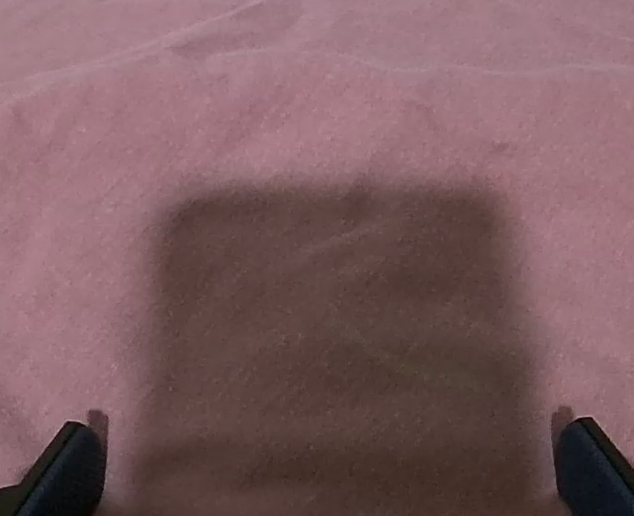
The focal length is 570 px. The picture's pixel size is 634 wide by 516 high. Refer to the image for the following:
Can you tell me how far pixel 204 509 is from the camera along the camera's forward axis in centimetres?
8.7

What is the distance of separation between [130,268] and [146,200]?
1.9 cm

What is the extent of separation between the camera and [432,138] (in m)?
0.134

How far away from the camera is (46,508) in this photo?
73mm

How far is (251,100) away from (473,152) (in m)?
0.059

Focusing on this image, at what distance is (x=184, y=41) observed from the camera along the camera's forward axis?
0.535ft

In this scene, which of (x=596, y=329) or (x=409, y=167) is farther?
(x=409, y=167)

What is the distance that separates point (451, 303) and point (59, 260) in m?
0.084

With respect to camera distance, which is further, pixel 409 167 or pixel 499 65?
pixel 499 65

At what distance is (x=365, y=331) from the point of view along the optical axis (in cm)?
10.5

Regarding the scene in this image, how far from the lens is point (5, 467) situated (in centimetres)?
8.9

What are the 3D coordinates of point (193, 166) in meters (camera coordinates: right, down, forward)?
(-0.029, -0.022, 0.131)

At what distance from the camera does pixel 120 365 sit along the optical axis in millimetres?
102

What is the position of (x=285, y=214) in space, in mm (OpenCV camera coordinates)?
(-7, -9, 122)

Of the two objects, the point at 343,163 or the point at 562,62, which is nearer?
the point at 343,163

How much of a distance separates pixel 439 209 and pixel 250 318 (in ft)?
0.155

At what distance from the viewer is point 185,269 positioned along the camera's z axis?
0.115 meters

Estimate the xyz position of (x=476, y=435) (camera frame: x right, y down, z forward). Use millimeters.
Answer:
(28, 31, 94)

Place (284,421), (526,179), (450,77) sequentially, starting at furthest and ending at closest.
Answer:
1. (450,77)
2. (526,179)
3. (284,421)

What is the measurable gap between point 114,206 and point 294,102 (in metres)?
0.053

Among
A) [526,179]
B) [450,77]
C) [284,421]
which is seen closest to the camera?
[284,421]

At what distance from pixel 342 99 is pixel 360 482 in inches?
3.73

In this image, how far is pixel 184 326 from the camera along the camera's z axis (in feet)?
0.351
